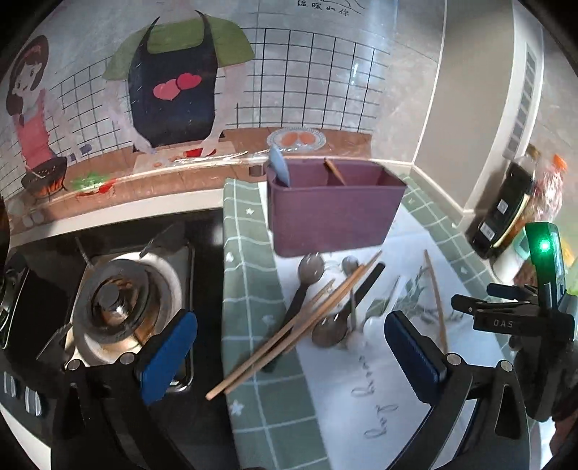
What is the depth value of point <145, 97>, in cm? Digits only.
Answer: 25.9
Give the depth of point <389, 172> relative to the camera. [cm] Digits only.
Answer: 30.3
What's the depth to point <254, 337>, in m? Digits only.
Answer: 0.211
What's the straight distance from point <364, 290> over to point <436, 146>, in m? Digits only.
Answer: 0.392
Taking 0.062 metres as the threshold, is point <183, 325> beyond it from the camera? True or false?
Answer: True.
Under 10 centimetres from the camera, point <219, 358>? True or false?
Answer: False.
